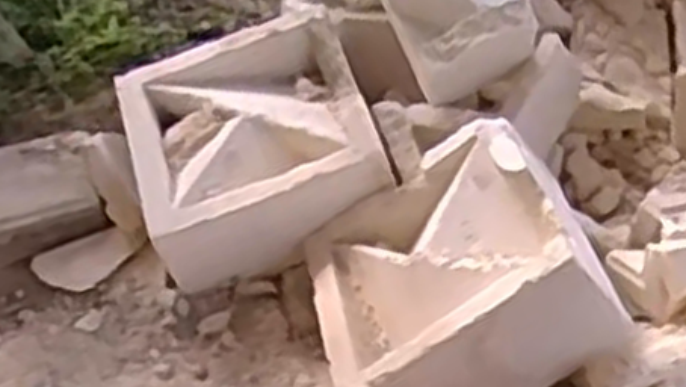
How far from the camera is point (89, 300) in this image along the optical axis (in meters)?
0.980

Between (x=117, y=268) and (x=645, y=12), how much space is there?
1.907ft

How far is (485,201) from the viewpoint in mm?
854

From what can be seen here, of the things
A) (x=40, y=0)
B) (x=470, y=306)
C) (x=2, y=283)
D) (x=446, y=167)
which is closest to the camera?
(x=470, y=306)

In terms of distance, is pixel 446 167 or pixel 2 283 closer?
pixel 446 167

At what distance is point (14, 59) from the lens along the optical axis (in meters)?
1.182

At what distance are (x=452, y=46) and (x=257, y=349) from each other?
0.298 m

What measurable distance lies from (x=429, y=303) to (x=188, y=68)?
13.53 inches

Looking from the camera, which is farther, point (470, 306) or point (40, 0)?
point (40, 0)

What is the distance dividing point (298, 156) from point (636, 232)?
29.1cm

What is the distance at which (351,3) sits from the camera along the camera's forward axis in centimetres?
106.9

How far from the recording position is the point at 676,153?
3.400 feet

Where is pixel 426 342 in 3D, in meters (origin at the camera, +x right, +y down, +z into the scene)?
(0.058, 0.103, 0.772)

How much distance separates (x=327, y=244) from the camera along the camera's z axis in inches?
36.56

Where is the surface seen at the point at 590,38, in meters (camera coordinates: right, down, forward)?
(0.249, -0.156, 1.112)

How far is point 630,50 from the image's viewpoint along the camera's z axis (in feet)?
3.665

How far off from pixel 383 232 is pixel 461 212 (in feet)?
0.266

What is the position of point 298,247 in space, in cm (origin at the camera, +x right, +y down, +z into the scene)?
(-3.7, 4.5, 95.0)

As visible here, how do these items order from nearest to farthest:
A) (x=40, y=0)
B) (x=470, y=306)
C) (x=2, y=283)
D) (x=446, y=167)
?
(x=470, y=306) < (x=446, y=167) < (x=2, y=283) < (x=40, y=0)

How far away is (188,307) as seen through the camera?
95.8 centimetres

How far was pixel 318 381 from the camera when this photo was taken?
877mm

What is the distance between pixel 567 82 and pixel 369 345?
12.85 inches

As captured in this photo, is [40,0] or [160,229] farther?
[40,0]
